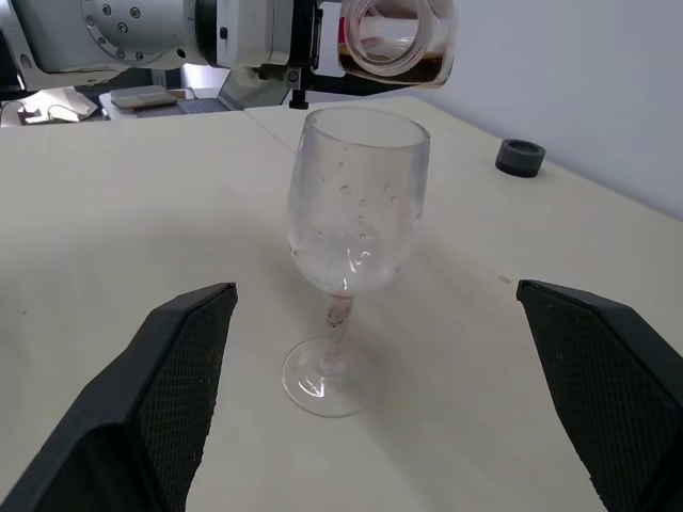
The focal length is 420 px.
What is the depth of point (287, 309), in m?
0.334
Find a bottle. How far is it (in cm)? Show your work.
Pixel: (407, 56)
Edges: (338, 43), (454, 43)
Apparent span = 454 - 338 = 116 px
Real span: about 5.7 cm
Depth = focal length * real span / apparent span = 420 * 5.7 / 116 = 20.6 cm
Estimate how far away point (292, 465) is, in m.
0.234
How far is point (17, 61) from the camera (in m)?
0.248
